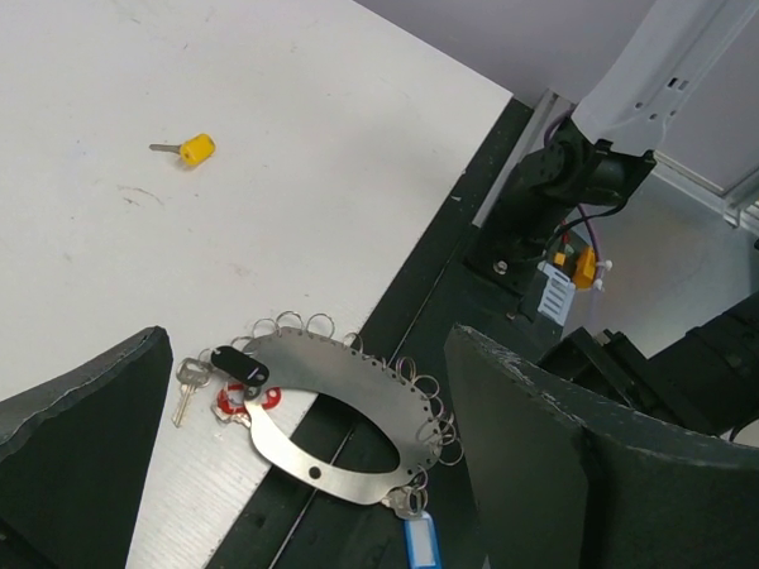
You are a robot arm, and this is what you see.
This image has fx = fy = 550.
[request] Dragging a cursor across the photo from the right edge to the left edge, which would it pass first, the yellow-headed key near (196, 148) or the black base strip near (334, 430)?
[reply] The black base strip.
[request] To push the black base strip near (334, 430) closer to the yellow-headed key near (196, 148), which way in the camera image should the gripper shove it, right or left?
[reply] Left.
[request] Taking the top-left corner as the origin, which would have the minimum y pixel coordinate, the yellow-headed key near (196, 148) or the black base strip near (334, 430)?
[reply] The yellow-headed key.
